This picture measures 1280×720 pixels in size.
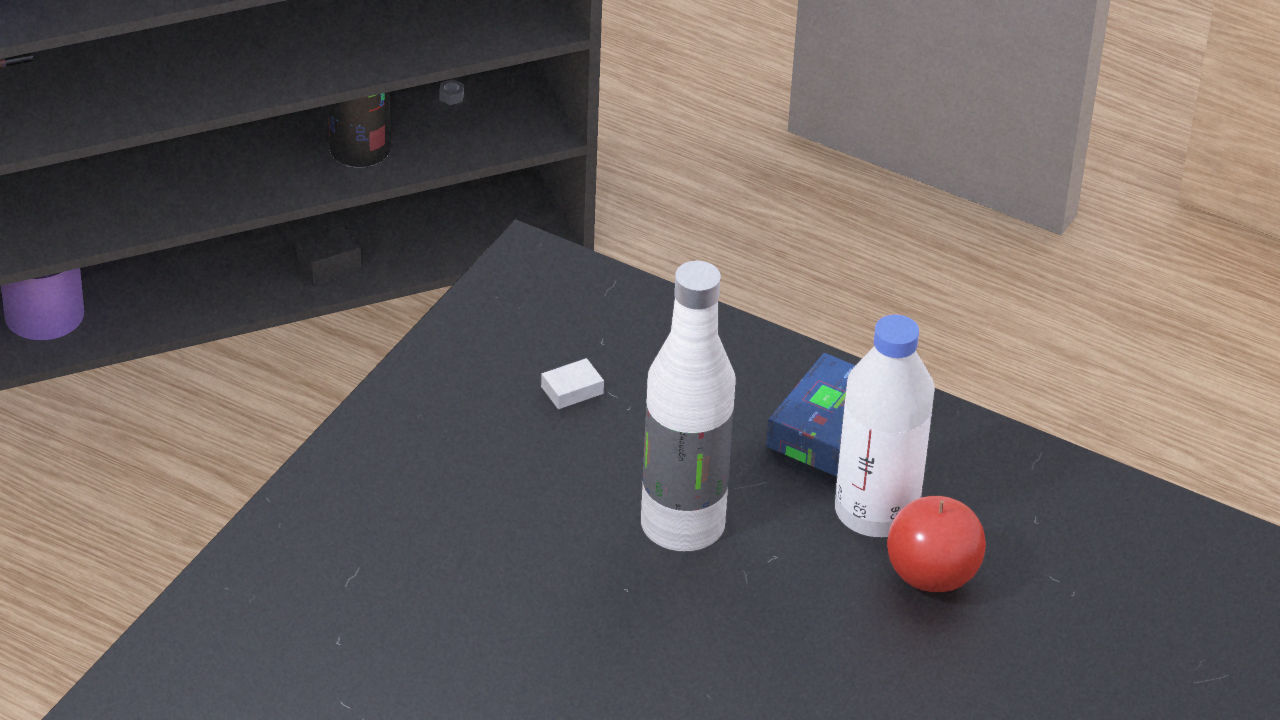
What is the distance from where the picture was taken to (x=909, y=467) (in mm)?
2444

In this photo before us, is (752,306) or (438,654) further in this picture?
(752,306)

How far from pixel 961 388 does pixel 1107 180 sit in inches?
16.10

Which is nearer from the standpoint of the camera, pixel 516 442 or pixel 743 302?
pixel 516 442

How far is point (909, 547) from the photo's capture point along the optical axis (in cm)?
241.1

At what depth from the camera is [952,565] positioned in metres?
2.41

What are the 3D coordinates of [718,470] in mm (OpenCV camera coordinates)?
(54, 76, 2426)

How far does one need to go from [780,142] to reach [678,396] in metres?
1.75

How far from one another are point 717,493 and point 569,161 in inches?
59.11

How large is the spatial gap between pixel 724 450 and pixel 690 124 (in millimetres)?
1730

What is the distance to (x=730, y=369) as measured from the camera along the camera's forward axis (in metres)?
2.39

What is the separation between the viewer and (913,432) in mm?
2421

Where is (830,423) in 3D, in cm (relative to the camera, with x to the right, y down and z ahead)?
(13.7, 4.6, 252.6)

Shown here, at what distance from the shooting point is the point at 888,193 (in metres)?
4.04

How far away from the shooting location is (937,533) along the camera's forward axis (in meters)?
2.41

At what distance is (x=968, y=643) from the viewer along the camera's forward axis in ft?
7.91

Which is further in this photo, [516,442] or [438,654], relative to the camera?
[516,442]
